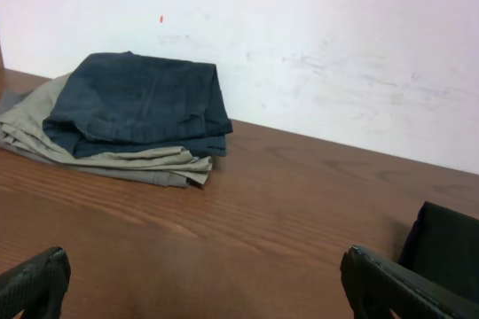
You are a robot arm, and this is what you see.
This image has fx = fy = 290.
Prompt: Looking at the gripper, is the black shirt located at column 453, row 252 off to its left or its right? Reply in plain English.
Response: Right, as far as I can tell.

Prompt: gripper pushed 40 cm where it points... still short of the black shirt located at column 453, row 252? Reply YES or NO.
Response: NO

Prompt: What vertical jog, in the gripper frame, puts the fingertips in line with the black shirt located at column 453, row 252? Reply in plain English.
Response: Shift 14.7 cm down.

